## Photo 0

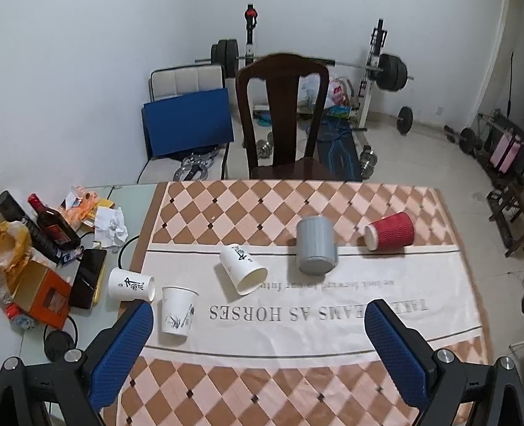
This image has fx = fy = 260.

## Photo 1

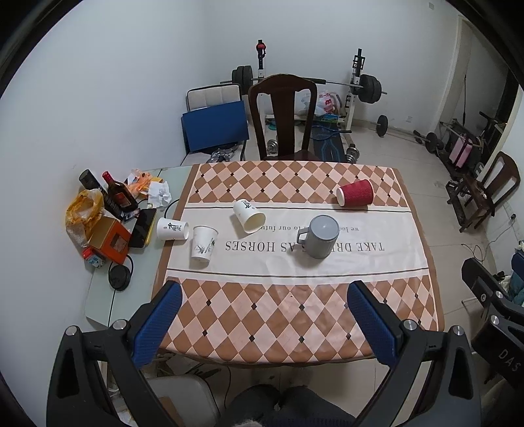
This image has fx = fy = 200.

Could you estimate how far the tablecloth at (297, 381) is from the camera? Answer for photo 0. 0.39 m
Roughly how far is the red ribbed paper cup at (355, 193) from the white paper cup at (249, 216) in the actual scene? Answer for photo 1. 0.34 m
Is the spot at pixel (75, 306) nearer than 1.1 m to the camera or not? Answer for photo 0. Yes
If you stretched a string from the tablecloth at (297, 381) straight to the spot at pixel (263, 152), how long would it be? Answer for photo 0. 1.38 m
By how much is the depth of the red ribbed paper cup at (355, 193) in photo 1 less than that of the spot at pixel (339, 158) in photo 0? 1.14 m
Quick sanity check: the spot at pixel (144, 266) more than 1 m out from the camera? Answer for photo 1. No
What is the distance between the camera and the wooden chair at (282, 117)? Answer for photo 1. 1.10 m
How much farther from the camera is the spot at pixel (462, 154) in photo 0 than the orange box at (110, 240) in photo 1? 1.67 m
